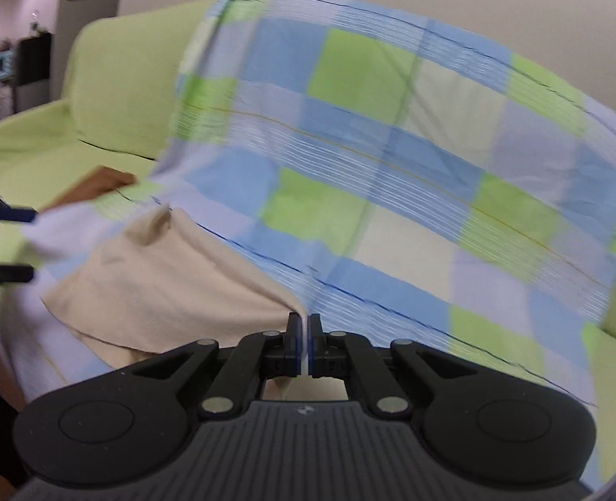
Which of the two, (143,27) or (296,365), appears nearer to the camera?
(296,365)

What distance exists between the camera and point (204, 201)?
47.7 cm

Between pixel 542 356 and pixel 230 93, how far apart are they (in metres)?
0.715

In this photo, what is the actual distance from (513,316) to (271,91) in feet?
1.871

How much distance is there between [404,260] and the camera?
1.460ft

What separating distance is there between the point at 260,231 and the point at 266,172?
0.144m

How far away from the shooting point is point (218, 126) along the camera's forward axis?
0.555m

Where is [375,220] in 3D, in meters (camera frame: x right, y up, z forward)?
(0.115, 0.051, 0.497)

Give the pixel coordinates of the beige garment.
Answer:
[160, 285]

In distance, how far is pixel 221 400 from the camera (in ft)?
0.188

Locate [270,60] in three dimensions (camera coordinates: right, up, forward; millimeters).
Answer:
(-70, 363, 484)

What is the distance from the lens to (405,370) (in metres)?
0.074

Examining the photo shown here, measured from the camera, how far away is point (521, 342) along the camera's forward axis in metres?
0.329

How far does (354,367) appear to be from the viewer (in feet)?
0.244

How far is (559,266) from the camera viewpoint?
0.405 m

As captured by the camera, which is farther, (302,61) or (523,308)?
(302,61)

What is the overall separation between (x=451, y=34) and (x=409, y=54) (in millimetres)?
107

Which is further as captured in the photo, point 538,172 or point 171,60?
point 171,60

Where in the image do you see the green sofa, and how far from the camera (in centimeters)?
[111,89], 68.8 centimeters
